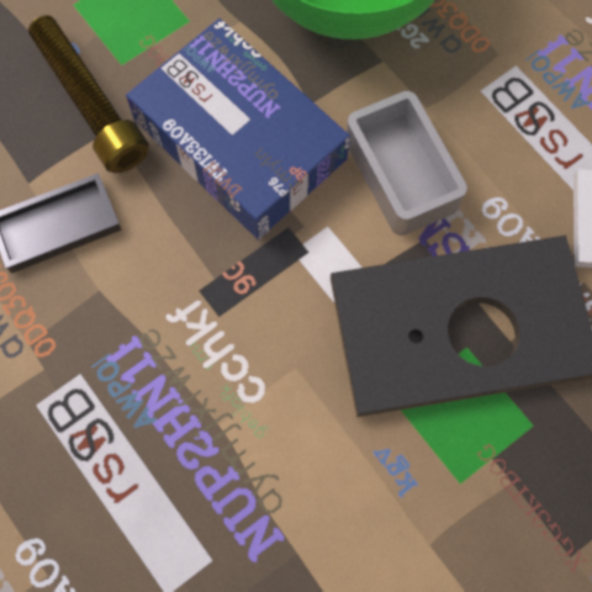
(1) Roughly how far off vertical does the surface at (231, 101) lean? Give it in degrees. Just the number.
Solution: 90
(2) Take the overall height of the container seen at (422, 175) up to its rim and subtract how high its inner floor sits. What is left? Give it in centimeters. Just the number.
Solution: 2.2
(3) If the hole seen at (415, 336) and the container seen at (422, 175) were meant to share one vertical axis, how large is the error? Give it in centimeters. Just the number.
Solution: 10.9
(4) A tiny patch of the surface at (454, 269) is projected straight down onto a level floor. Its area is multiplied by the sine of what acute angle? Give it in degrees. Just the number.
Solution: 90
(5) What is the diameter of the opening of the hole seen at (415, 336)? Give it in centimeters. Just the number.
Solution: 0.9
